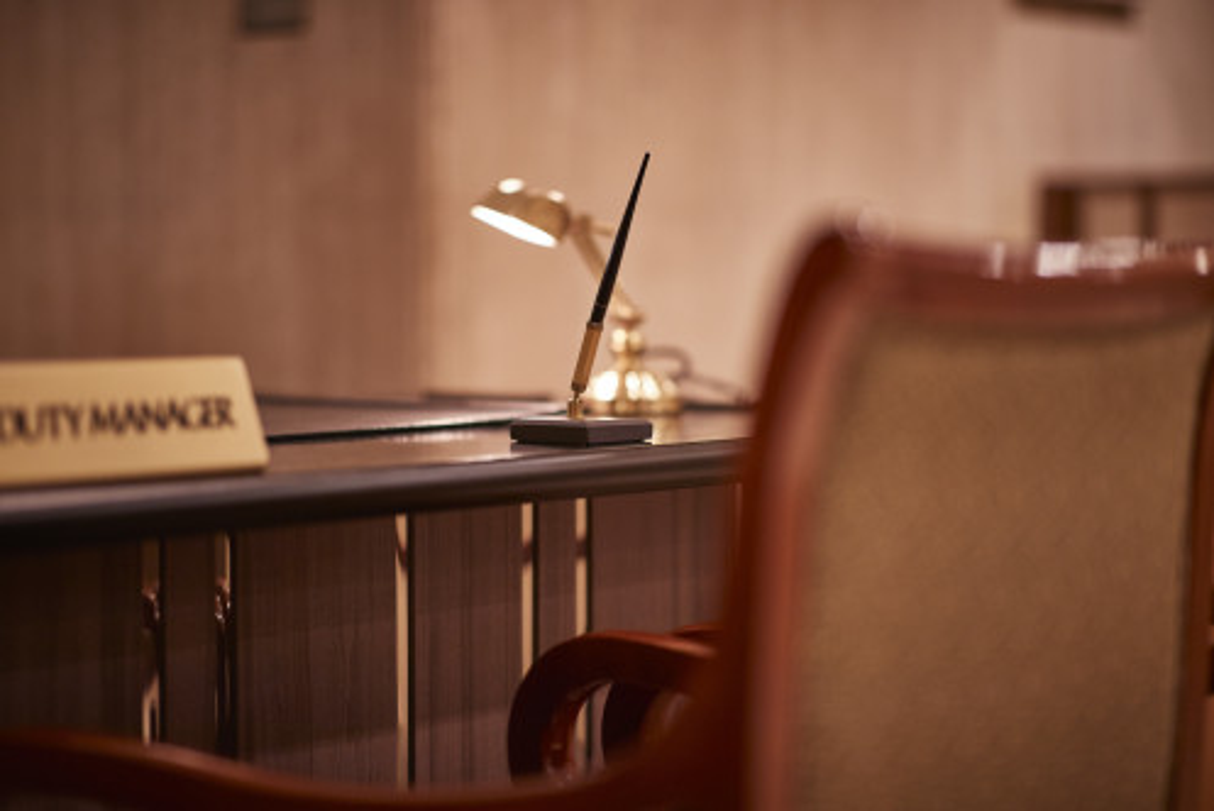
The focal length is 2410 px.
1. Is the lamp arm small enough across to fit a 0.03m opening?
Yes
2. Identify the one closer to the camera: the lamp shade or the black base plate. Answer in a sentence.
It's the black base plate.
